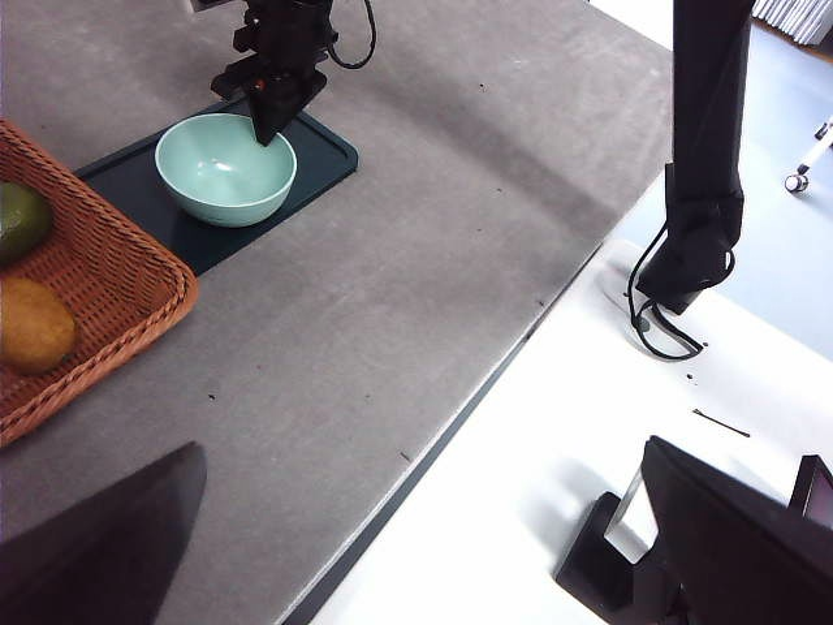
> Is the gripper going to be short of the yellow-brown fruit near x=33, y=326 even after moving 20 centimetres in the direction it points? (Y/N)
Y
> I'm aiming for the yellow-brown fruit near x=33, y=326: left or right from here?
left
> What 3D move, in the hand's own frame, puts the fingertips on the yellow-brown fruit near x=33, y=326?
left 26.8 centimetres / down 7.8 centimetres / forward 27.0 centimetres
